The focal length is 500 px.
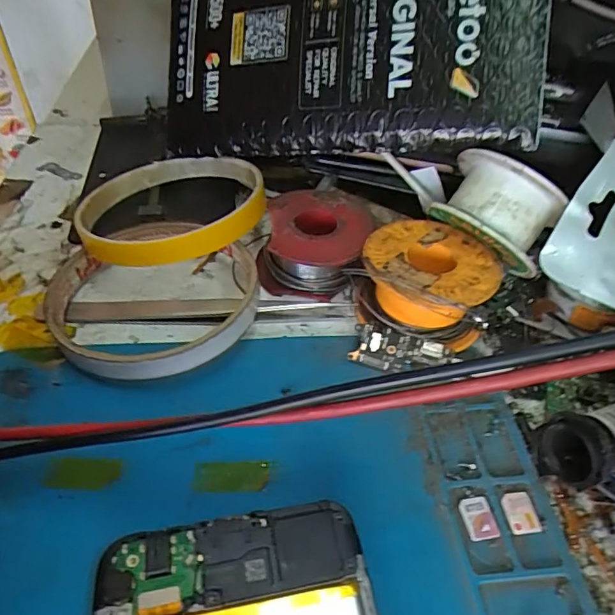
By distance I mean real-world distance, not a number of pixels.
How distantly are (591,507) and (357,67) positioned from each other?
18.8cm

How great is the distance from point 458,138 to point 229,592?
185mm

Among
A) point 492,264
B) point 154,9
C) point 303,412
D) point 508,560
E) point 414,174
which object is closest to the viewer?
point 303,412

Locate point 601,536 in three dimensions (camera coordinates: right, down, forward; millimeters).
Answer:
(91, 71, 155)

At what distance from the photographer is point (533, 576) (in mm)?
144

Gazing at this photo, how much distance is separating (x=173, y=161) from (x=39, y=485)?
0.542 ft

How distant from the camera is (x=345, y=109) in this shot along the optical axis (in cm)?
22.0

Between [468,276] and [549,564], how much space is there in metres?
0.099

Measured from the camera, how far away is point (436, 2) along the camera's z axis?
8.05 inches

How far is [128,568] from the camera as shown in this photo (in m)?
0.135

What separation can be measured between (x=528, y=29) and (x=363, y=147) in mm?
77

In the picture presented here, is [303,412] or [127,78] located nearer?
[303,412]

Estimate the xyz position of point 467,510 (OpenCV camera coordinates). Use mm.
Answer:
(50, 63, 157)

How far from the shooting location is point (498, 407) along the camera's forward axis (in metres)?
0.185

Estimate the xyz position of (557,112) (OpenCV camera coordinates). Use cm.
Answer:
(11.2, -8.7, 22.5)

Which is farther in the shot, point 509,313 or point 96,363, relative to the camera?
point 509,313

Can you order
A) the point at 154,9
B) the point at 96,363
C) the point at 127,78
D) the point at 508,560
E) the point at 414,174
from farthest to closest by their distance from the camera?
the point at 127,78 > the point at 154,9 > the point at 414,174 > the point at 96,363 > the point at 508,560

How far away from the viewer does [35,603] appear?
0.133m

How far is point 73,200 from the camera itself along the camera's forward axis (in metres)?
0.264

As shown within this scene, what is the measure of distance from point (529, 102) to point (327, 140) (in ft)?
0.273

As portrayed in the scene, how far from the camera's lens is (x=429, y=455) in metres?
0.170

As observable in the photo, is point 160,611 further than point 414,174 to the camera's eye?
No

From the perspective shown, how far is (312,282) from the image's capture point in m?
0.215
